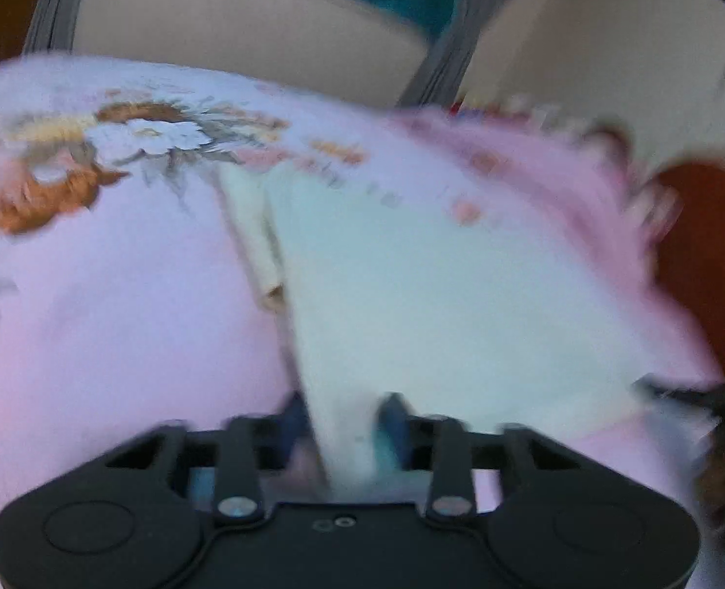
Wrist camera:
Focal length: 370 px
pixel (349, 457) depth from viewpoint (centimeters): 13
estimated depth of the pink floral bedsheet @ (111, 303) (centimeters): 13
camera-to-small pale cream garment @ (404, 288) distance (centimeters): 24
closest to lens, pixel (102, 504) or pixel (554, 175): pixel (102, 504)
